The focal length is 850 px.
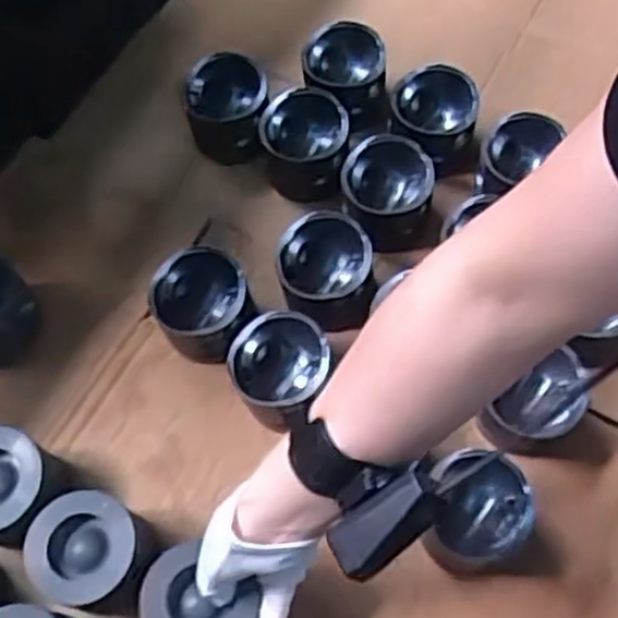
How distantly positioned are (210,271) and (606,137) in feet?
1.648

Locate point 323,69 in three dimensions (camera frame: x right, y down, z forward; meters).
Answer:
(0.015, -0.247, 0.868)

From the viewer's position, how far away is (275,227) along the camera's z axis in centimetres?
84.6

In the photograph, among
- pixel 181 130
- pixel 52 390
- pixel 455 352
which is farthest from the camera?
pixel 181 130

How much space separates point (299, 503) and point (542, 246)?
9.47 inches

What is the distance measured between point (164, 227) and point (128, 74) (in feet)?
0.709

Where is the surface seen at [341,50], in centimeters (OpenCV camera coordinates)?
(3.3, -26.1, 85.0)

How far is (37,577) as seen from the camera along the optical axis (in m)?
0.662

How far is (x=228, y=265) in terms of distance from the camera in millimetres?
770

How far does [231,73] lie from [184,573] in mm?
485

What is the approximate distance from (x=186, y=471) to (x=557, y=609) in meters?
0.328

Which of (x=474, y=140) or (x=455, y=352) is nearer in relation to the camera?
(x=455, y=352)

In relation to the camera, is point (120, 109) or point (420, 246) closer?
point (420, 246)

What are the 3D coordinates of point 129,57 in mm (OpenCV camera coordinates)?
(-203, -286, 965)

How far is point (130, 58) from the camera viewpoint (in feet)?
3.163

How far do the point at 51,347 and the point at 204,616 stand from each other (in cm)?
31.2

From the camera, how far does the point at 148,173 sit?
873mm

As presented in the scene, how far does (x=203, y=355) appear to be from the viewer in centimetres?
77.8

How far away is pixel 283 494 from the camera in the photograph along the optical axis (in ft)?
1.717

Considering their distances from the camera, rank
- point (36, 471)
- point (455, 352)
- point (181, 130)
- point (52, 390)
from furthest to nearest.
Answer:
point (181, 130) → point (52, 390) → point (36, 471) → point (455, 352)

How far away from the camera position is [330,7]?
971 millimetres

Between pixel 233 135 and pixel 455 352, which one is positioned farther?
pixel 233 135

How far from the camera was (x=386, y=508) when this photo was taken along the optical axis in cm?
47.7
